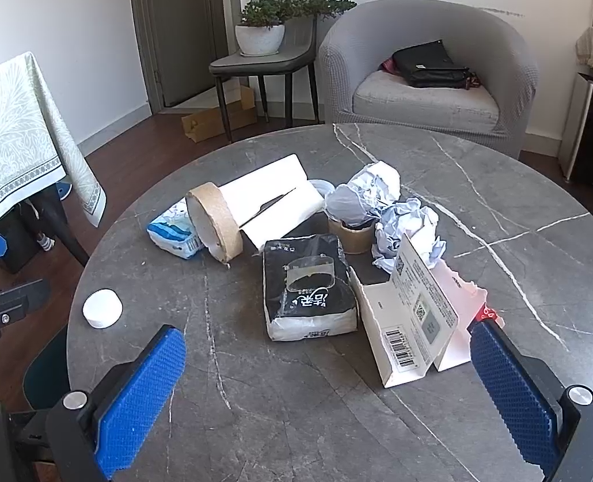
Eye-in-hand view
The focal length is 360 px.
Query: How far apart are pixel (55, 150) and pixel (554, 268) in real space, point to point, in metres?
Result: 0.849 m
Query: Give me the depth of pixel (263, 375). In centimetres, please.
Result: 19.5 cm
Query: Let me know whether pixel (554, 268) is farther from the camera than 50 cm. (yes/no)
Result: no
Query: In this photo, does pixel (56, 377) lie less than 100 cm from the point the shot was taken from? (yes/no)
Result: yes
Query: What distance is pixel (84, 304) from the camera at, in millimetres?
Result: 233 mm
